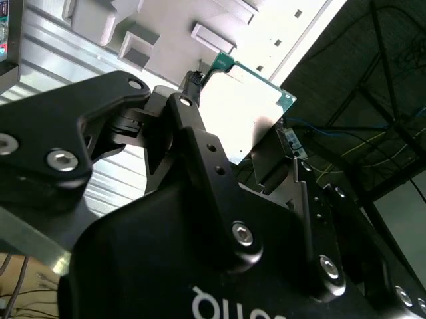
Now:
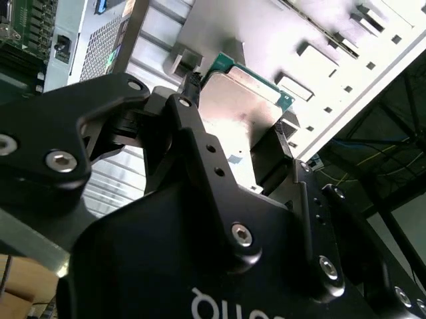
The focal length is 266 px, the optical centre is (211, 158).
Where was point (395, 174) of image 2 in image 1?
[381, 165]
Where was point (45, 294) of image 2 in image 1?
[12, 286]
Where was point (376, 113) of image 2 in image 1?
[357, 100]
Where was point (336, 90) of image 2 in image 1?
[264, 43]
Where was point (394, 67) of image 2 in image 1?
[324, 14]
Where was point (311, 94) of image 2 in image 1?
[233, 45]
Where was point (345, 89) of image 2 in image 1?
[274, 42]
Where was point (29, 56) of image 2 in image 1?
out of view
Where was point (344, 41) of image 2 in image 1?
out of view
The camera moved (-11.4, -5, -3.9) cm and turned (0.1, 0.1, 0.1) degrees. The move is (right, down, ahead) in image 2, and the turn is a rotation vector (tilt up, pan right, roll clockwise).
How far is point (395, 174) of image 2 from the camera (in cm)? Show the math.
Same point in image 1: (381, 165)
Lens distortion: small
With the camera's turn undone = (381, 165) rotated by (-0.1, -0.1, -0.1) degrees = (380, 165)
Shift in x = 380 - 395 = -15 px
Pixels from centre = 380 - 211 = 169 px
Depth = (focal length × move right - pixels from centre × move ahead) / shift = (266 × (-11.4) - 169 × (-3.9)) / (-15) = (-3032.4 - (-659.1)) / (-15) = -2373.3 / (-15) = 158.2 cm
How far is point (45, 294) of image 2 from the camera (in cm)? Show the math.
Same point in image 1: (12, 286)
Lens distortion: small
With the camera's turn undone = (12, 286) rotated by (-0.1, -0.1, -0.1) degrees = (11, 287)
Shift in x = 11 - 45 = -34 px
Pixels from centre = 11 - 211 = -200 px
Depth = (focal length × move right - pixels from centre × move ahead) / shift = (266 × (-11.4) - (-200) × (-3.9)) / (-34) = (-3032.4 - 780) / (-34) = -3812.4 / (-34) = 112.1 cm
